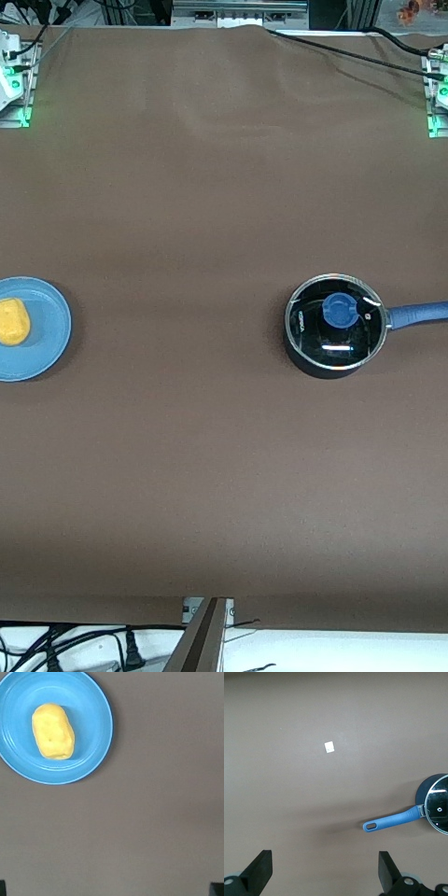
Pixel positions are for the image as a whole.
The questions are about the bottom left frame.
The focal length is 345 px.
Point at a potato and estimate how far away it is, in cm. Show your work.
Position in the image: (52, 732)
Edge pixels: (44, 704), (62, 759)
Size in the image = sqrt((62 - 44)**2 + (759 - 704)**2) = 58 px
Physical size ~ 8.9 cm
Distance from the camera = focal length * physical size / size in the image = 345 * 8.9 / 58 = 52.9 cm
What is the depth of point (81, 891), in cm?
65.6
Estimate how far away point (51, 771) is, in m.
0.58
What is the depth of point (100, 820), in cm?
61.5
